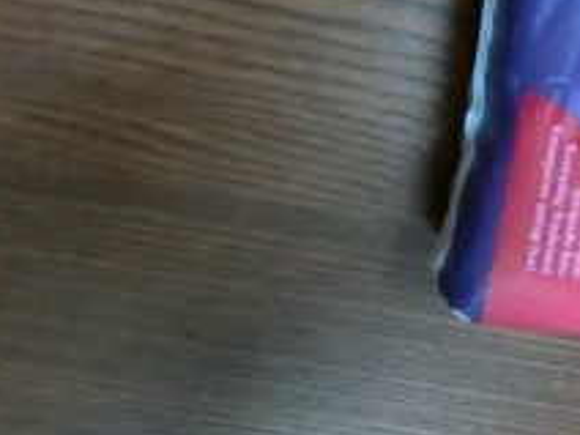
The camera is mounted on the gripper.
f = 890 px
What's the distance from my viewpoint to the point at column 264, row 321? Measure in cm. 29.0
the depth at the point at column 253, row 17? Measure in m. 0.270
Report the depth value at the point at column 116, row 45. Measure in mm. 273
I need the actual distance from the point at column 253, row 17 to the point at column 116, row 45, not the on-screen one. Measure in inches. 1.6
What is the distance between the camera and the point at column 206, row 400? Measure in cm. 29.6
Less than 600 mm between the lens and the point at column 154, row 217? yes
